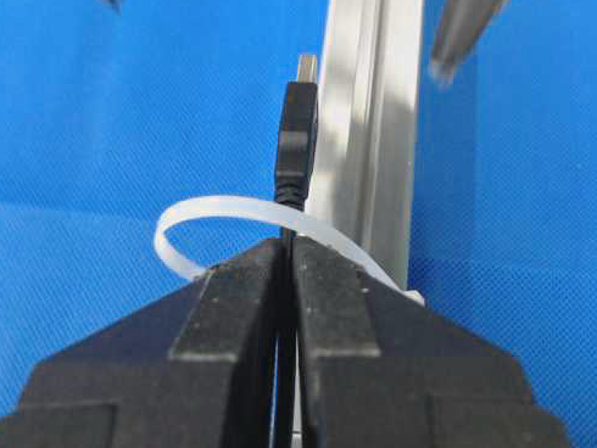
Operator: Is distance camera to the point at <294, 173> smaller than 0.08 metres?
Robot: Nope.
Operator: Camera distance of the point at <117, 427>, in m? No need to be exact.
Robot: The point at <117, 427> sits about 0.07 metres away.
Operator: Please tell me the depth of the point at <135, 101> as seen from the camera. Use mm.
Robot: Estimated at 267 millimetres.
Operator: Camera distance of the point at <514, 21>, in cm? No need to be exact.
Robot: That's 29 centimetres.
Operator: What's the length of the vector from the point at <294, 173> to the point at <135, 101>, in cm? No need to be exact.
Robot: Best guess: 11 centimetres.
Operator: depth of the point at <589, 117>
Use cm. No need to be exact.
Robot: Close to 27 centimetres.
